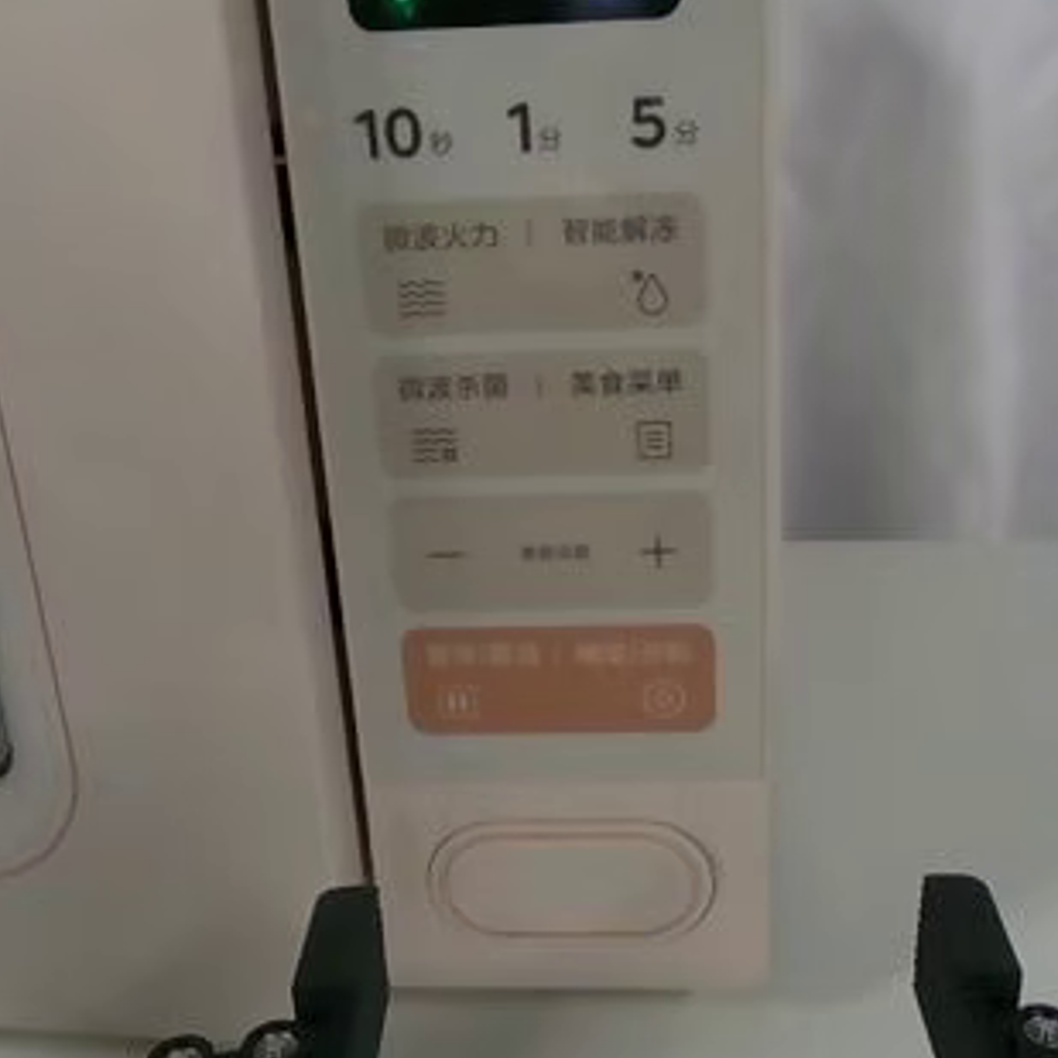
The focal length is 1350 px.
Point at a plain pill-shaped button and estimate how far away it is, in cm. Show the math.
Pixel: (576, 878)
Endpoints: (433, 879), (713, 879)
Apparent size = 713 - 433 = 280 px
Actual size ≈ 5.7 cm
Distance from the camera = focal length · actual size / apparent size = 1350 · 5.7 / 280 = 27.5 cm
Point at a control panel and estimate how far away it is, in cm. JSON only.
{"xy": [522, 333], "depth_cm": 23.1}
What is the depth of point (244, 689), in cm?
26.1
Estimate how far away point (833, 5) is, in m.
0.541
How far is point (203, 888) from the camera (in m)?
0.279
